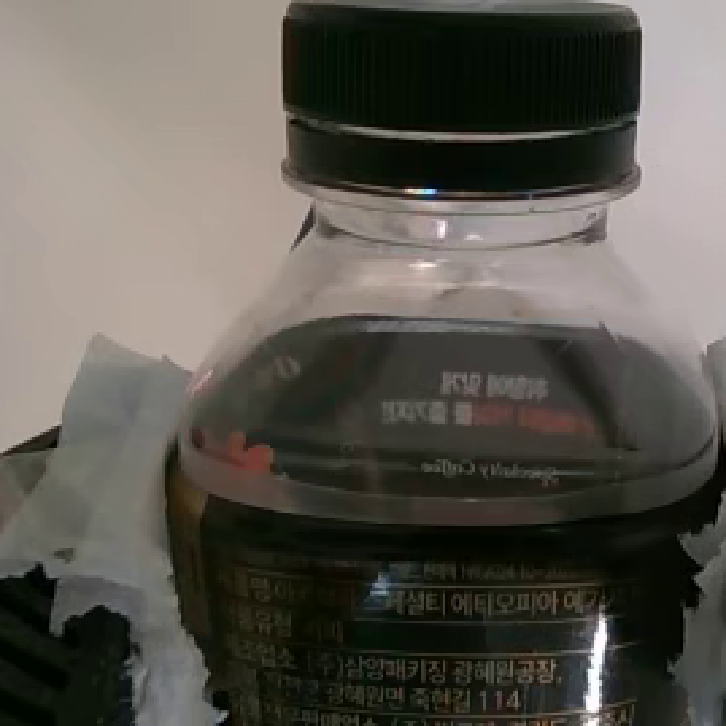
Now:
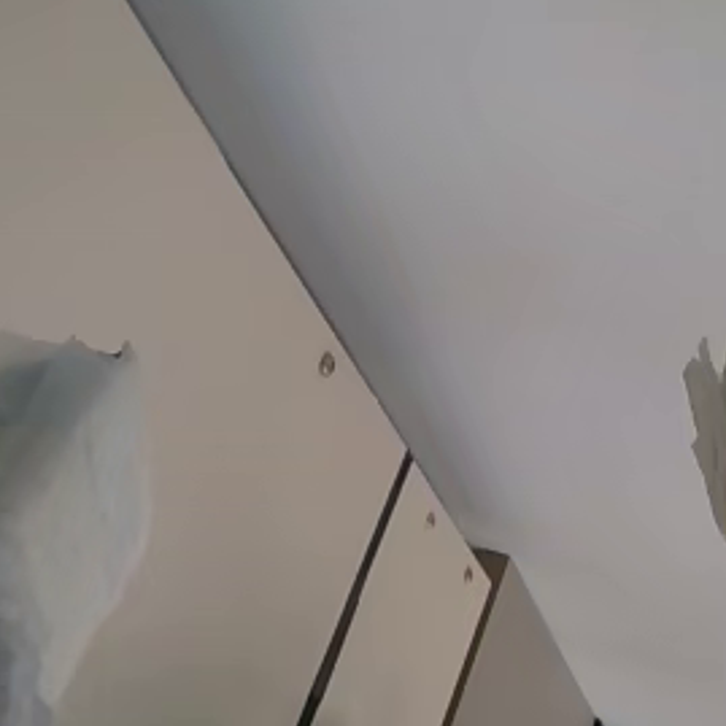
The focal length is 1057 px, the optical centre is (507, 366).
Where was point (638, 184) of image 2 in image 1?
out of view
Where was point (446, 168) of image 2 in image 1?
out of view
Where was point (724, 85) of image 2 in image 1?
out of view
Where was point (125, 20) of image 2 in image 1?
out of view
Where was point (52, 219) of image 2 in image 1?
out of view
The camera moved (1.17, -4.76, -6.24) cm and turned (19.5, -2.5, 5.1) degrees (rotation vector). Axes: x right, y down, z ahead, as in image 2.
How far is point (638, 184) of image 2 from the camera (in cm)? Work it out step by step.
Same point in image 1: out of view, so can't triangulate
Depth ≈ 49.8 cm
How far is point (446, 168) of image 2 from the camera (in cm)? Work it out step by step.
Same point in image 1: out of view, so can't triangulate
Depth ≈ 53.1 cm
